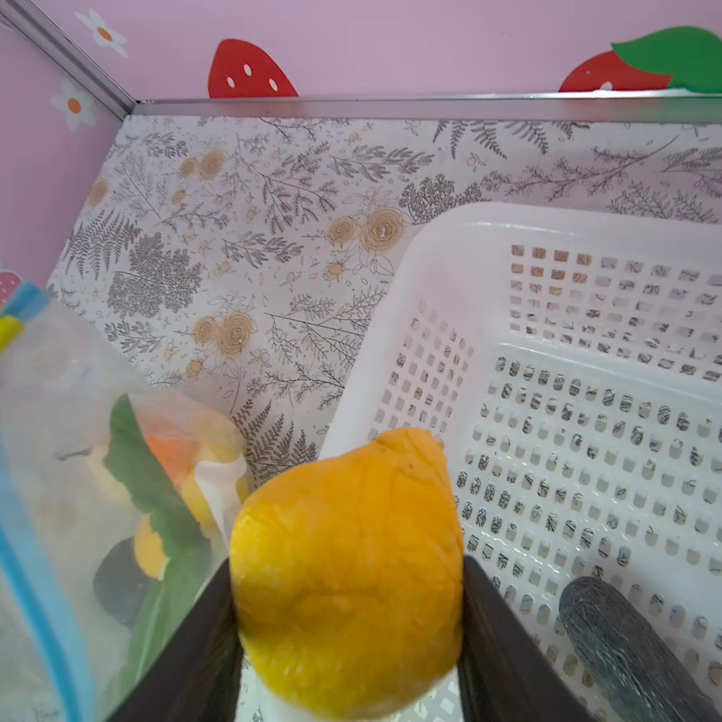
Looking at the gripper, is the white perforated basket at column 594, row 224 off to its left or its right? Right.
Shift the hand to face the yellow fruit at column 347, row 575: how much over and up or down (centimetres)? Left by 0.0 cm, up by 1.8 cm.
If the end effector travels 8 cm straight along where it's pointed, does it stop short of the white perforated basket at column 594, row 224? Yes.
